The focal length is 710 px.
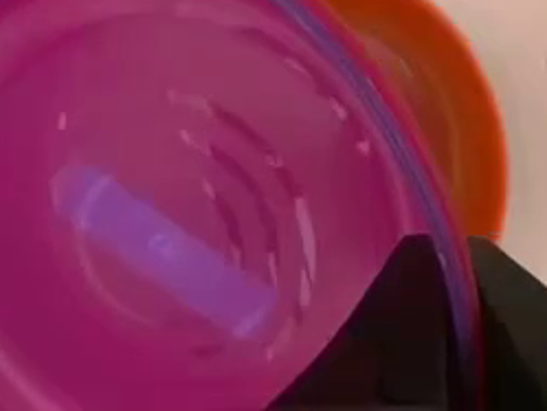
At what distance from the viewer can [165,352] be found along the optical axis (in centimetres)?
14.4

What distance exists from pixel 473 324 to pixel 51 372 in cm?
9.5

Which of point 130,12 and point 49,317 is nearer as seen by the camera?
point 130,12

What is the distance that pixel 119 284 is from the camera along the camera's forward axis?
14.4cm

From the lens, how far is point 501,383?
0.076m

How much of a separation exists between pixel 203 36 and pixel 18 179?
1.82 inches

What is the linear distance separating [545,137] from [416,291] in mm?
158

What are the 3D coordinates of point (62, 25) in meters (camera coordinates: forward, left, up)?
(0.130, 0.036, 0.032)

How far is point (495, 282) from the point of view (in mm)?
86

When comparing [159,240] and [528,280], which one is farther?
[159,240]

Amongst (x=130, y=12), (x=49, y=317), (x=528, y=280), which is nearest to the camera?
(x=528, y=280)

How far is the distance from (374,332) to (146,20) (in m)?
0.077

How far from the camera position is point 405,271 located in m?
0.091

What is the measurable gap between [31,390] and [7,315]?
15 mm

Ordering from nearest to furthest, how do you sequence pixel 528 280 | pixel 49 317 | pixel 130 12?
pixel 528 280 < pixel 130 12 < pixel 49 317

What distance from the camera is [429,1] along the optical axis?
0.204 meters

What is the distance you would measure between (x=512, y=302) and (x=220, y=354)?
0.074 m

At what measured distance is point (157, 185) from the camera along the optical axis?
0.451 feet

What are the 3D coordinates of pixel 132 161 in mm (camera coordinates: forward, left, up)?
(138, 25, 8)

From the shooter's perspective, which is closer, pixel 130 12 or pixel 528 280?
pixel 528 280

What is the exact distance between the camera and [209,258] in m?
0.138

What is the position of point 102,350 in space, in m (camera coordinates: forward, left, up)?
(0.147, 0.032, -0.027)

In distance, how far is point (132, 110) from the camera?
0.442 feet
